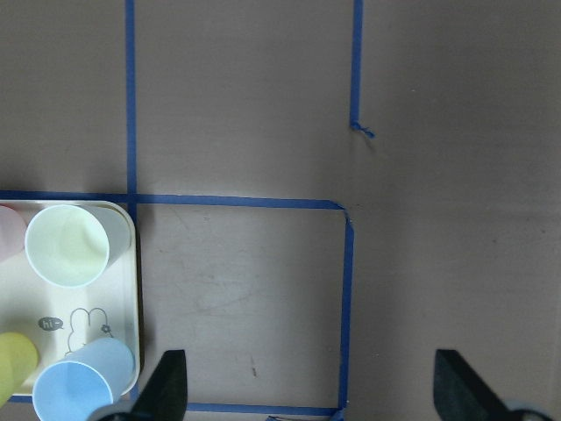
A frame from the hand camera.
1. Operator check: the light blue IKEA cup left or right of TCP?
left
2. Compute the distance along the gripper's forward axis from the finger tips to the light blue IKEA cup. Roughly is fine. Write numbers in words.
twenty-seven centimetres
3. In the tool frame, what's the up-or-down component of the offset to the light blue IKEA cup from the tool axis? Roughly is fine. Write numbers in words.
sixteen centimetres down
